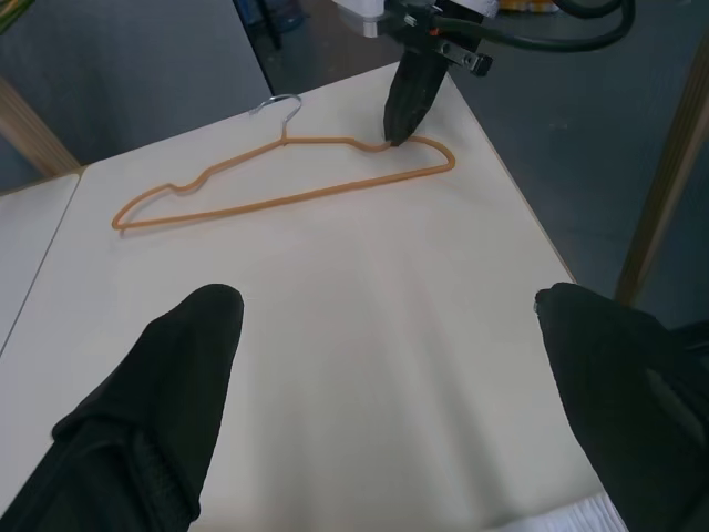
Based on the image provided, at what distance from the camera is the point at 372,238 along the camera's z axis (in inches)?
11.79

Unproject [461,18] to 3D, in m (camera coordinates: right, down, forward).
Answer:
(0.065, -0.153, 0.263)

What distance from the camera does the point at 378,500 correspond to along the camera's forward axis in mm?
193

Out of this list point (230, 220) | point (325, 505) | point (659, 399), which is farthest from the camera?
point (230, 220)

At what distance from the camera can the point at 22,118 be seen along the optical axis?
47.0cm

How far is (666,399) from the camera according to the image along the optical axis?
62 mm

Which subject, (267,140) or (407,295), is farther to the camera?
(267,140)

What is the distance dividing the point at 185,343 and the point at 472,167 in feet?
0.946

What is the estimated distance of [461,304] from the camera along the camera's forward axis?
24.8 centimetres

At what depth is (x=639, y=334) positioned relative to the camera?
7.2 cm

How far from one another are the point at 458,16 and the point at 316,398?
240 millimetres

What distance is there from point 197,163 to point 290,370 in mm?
260

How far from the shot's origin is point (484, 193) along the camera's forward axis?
303 millimetres

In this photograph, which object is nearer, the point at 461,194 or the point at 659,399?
the point at 659,399

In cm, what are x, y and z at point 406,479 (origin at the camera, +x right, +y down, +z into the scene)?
(2.3, 9.5, 19.6)

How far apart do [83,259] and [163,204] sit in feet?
0.263

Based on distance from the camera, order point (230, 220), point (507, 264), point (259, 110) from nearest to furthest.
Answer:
point (507, 264), point (230, 220), point (259, 110)

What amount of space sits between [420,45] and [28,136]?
46.9 cm

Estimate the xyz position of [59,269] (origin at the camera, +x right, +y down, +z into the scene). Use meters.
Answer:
(-0.251, 0.000, 0.366)

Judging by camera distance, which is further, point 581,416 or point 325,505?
point 325,505

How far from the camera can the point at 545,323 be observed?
0.321 feet

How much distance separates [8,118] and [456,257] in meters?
0.523

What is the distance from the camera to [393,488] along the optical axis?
0.194 m
